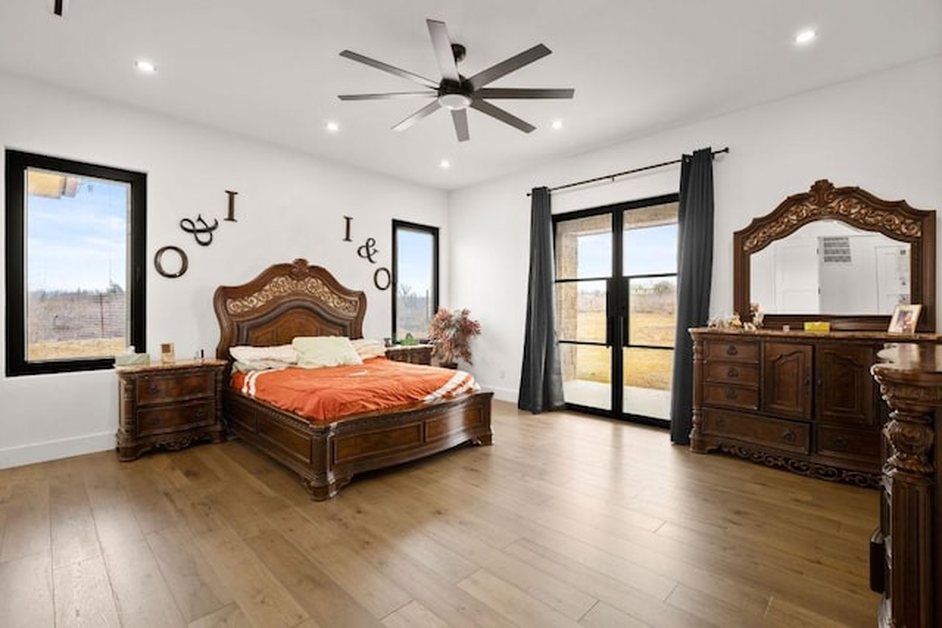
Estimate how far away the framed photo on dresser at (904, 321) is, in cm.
321.3
